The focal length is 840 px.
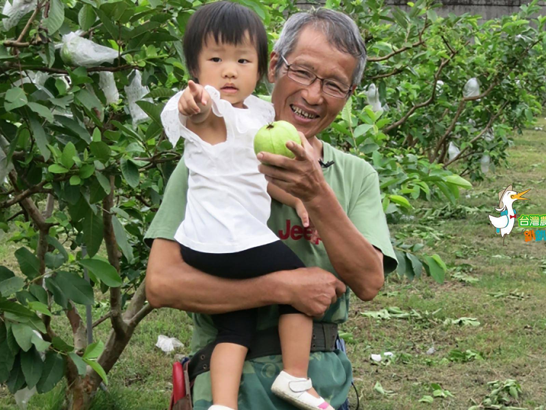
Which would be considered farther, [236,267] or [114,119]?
[114,119]

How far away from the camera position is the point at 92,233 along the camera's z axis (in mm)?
2500

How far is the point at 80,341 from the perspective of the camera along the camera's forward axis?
134 inches

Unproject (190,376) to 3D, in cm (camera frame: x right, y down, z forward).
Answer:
(-19, 40, 197)

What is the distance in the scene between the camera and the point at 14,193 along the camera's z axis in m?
2.97

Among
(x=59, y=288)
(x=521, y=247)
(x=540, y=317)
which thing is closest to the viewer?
(x=59, y=288)

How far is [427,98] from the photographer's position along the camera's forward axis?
7334 millimetres

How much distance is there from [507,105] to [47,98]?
617cm

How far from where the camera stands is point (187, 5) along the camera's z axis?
2300 millimetres

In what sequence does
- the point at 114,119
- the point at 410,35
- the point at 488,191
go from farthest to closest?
the point at 488,191 > the point at 410,35 > the point at 114,119

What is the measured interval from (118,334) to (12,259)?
3.03m

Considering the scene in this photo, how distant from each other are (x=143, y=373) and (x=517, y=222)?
4407 mm

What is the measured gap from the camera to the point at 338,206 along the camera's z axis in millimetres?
1748

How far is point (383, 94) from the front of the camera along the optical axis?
476cm

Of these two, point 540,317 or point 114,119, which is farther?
point 540,317

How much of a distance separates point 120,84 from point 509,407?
245cm

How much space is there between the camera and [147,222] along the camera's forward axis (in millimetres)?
3222

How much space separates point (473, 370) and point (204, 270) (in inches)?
115

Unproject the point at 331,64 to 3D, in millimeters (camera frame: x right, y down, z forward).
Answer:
(135, -325, 1937)

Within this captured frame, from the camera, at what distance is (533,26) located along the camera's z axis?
13.7 m

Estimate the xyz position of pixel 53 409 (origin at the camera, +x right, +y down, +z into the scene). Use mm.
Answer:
(-916, 852, 3486)

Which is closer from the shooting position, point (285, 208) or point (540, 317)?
point (285, 208)

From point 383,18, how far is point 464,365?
6.16ft
